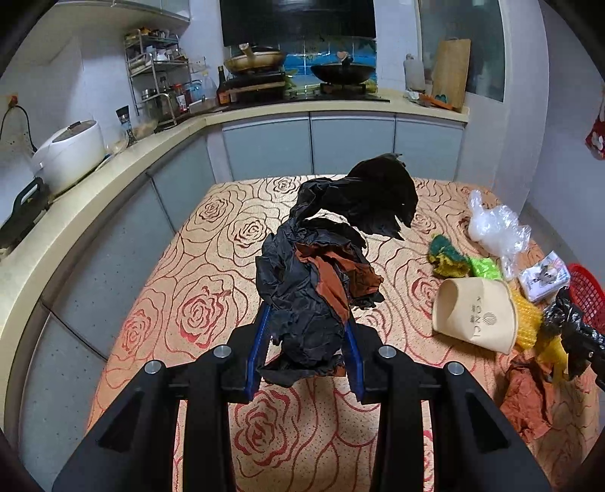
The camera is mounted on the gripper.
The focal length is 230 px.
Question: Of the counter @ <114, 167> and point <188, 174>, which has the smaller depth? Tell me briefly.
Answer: Should be the counter @ <114, 167>.

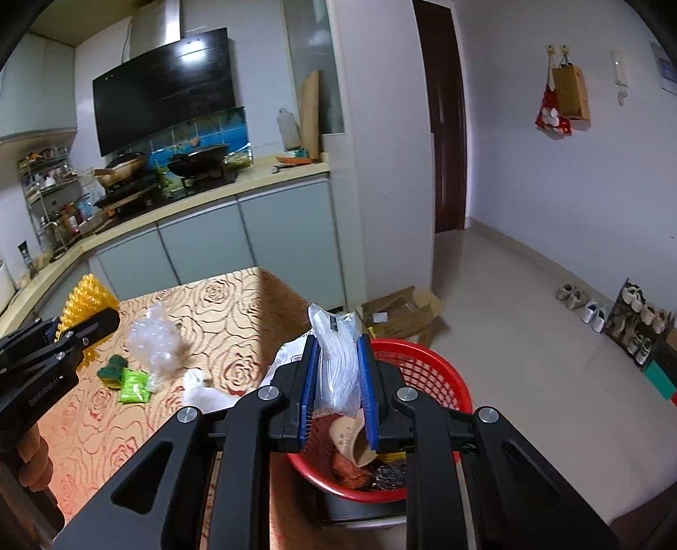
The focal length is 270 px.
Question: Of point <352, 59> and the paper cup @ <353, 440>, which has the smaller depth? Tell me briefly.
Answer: Should be the paper cup @ <353, 440>.

